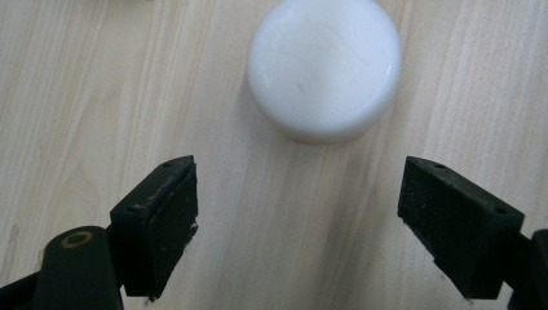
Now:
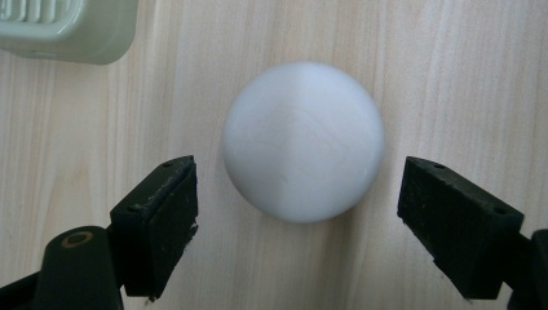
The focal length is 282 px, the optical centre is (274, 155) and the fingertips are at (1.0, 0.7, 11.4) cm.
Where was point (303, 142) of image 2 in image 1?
[324, 55]
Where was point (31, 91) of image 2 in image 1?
[85, 19]
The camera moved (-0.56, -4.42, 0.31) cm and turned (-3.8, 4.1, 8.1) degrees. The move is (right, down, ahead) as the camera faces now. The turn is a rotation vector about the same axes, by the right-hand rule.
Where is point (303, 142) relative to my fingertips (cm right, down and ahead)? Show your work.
Same point in image 1: (324, 55)
Lens distortion: small
Without the rotation = (324, 55) rotated by (3.8, -4.1, -8.1) degrees = (288, 30)
Parallax in y = 30 - 142 = -112 px
Pixels from centre = 30 - 155 = -125 px
Depth = (focal length × move down - pixels from centre × move ahead) / parallax = (282 × (-4.42) - (-125) × 0.31) / (-112) = (-1246.44 - (-38.75)) / (-112) = -1207.69 / (-112) = 10.8 cm
Right of the camera = (x - centre x) × depth / focal length = (303 - 274) × 10.8 / 282 = 1.1 cm
Down from the camera = (y - centre y) × depth / focal length = (142 - 155) × 10.8 / 282 = -0.5 cm
From the fingertips = (right, down, depth) - fingertips = (1.1, -0.5, 10.8) - (1.0, 0.7, 11.4) = (0.1, -1.2, -0.6) cm
Between the fingers? maybe
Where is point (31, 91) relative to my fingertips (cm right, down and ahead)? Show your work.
Same point in image 1: (85, 19)
Lens distortion: small
Without the rotation = (85, 19) rotated by (3.8, -4.1, -8.1) degrees = (26, 19)
Parallax in y = 19 - 91 = -72 px
Pixels from centre = 19 - 155 = -136 px
Depth = (focal length × move down - pixels from centre × move ahead) / parallax = (282 × (-4.42) - (-136) × 0.31) / (-72) = (-1246.44 - (-42.16)) / (-72) = -1204.28 / (-72) = 16.7 cm
Right of the camera ≈ -14.5 cm
Down from the camera ≈ -3.9 cm
From the fingertips = (right, down, depth) - fingertips = (-14.5, -3.9, 16.7) - (1.0, 0.7, 11.4) = (-15.5, -4.6, 5.3) cm
Between the fingers? no
